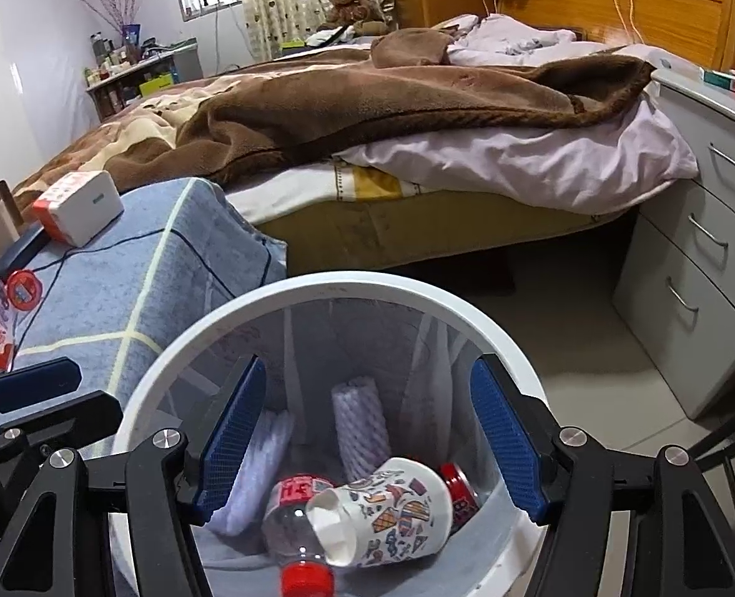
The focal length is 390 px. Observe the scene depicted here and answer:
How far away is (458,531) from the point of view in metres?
0.212

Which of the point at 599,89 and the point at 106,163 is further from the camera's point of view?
the point at 106,163

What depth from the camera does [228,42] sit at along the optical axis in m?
2.114

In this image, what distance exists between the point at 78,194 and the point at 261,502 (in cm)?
40.8

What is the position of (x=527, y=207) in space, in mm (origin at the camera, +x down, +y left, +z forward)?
(-155, -281, 620)

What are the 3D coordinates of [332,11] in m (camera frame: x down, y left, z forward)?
(-1.875, 0.229, 2.011)

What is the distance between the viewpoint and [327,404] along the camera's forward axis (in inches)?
12.12

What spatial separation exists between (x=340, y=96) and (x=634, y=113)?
53.4 centimetres

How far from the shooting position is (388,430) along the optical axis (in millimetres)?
299

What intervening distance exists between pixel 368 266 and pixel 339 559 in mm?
546

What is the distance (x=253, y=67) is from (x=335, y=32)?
2.490 ft

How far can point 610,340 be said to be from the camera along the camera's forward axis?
0.741 metres

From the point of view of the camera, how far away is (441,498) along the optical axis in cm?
20.7

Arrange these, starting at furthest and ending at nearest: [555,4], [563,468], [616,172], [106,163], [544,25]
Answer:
[544,25] → [555,4] → [106,163] → [616,172] → [563,468]

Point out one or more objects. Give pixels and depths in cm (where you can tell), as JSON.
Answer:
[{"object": "bed", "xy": [373, 100], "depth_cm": 57.2}, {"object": "white bin", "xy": [510, 358]}]

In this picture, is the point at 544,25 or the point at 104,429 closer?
the point at 104,429

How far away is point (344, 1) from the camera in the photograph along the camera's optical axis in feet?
6.343

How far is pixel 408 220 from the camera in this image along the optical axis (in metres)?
0.637
